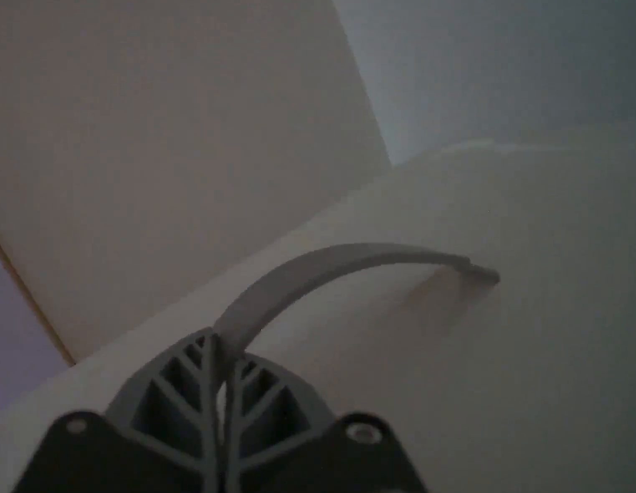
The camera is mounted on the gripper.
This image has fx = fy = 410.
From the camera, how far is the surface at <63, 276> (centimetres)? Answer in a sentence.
From where the picture was taken, the surface at <63, 276> is about 41.0 cm away.
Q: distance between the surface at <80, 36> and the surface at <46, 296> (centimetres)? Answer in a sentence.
The distance from the surface at <80, 36> to the surface at <46, 296> is 29.3 cm.
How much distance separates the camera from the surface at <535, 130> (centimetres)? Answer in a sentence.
The surface at <535, 130> has a depth from the camera of 41.9 cm.
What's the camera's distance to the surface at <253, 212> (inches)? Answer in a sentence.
The surface at <253, 212> lies at roughly 20.3 in from the camera.
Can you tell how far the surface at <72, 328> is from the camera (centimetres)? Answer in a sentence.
In camera coordinates, the surface at <72, 328> has a depth of 42.5 cm.
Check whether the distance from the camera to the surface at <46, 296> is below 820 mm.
Yes
